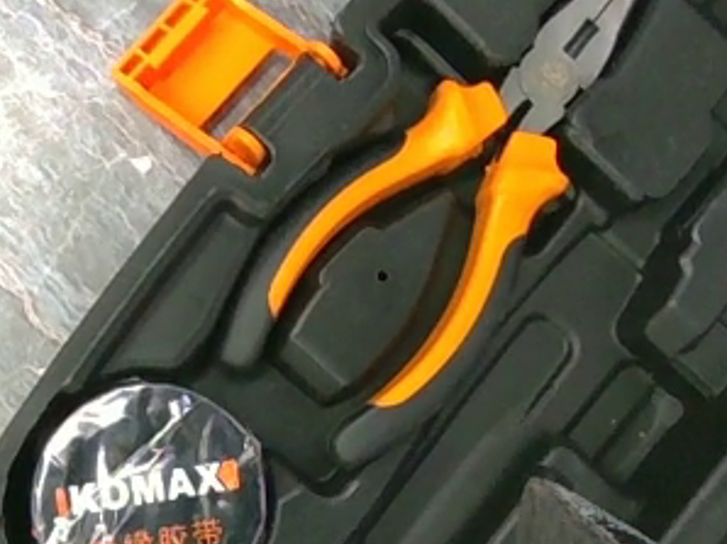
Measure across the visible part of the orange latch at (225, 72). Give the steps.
Physical span ≈ 3.6 cm
Opposite edges: (174, 130), (272, 21)
Span in pixels = √((272 − 174)² + (130 − 21)²) = 147 px
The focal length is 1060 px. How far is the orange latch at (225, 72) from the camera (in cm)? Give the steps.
Distance from the camera = focal length × physical span ÷ span in pixels = 1060 × 3.6 ÷ 147 = 26.0 cm
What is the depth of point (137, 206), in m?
0.268
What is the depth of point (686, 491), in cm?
25.7
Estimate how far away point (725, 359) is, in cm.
26.7
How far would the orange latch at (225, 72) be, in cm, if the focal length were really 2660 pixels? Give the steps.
Distance from the camera = focal length × physical span ÷ span in pixels = 2660 × 3.6 ÷ 147 = 65.1 cm
